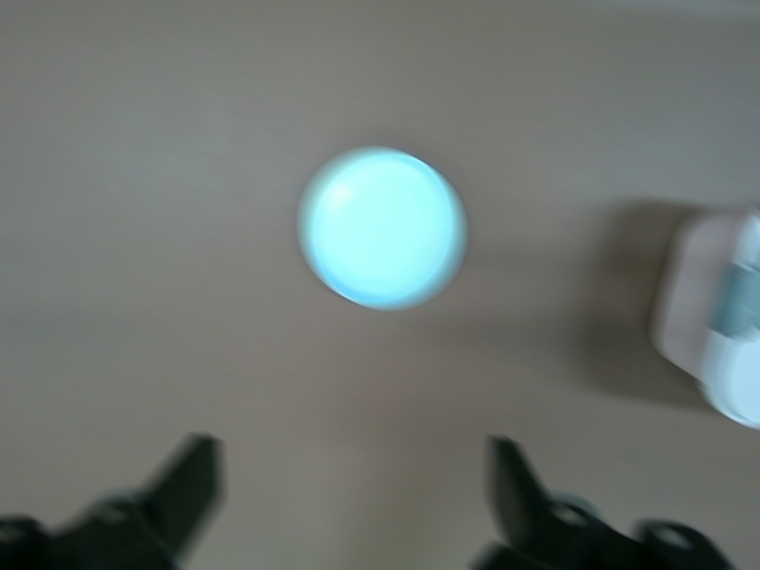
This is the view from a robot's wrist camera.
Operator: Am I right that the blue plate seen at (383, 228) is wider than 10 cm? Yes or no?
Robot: Yes.
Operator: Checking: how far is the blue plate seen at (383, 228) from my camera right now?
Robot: ~56.5 cm.
